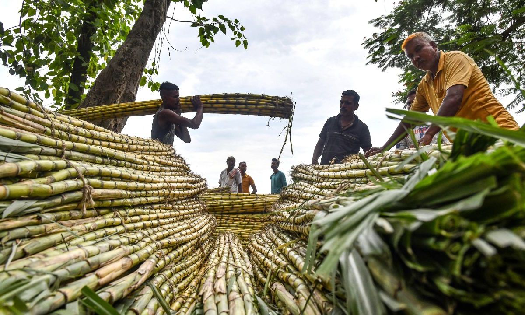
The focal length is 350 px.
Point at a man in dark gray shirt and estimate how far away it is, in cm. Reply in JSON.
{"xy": [342, 133], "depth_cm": 343.2}
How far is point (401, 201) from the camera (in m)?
0.843
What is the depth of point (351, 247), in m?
0.842
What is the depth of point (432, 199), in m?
0.813
